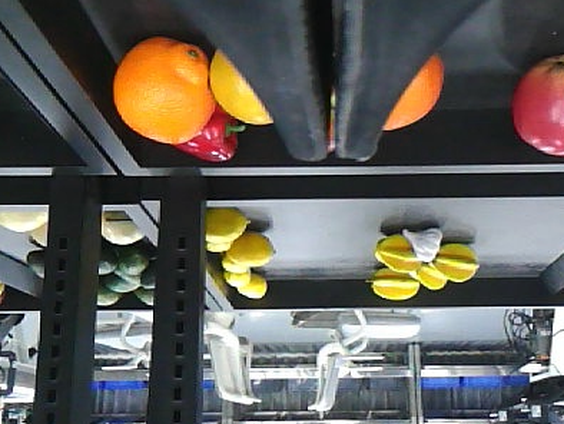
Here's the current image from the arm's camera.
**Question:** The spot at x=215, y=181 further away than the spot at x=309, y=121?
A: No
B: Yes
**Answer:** B

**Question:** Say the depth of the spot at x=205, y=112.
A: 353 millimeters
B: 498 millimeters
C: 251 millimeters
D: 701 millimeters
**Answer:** D

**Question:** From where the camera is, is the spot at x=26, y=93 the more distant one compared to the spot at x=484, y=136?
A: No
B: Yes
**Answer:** A

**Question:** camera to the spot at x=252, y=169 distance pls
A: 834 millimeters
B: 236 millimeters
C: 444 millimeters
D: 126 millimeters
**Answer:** A

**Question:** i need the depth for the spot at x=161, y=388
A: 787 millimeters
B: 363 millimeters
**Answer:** A

